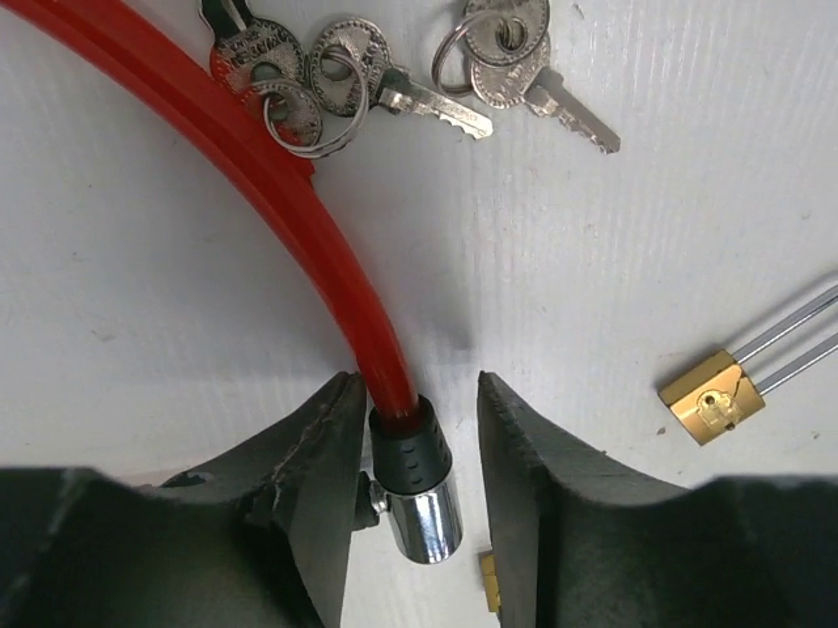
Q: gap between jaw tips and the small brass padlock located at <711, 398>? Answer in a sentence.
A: The distance from the fingertips to the small brass padlock located at <711, 398> is 9.8 cm.
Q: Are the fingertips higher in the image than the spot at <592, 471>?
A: Yes.
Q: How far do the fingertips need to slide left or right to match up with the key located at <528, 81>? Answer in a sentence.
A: With respect to the gripper tips, the lateral displacement of the key located at <528, 81> is 2.4 cm right.
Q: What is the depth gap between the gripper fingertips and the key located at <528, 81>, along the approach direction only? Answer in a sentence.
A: Along the tool axis, the key located at <528, 81> sits beyond the tool tip by 3.3 cm.
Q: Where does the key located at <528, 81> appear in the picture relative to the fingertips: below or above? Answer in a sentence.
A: The key located at <528, 81> appears above the fingertips in the picture.
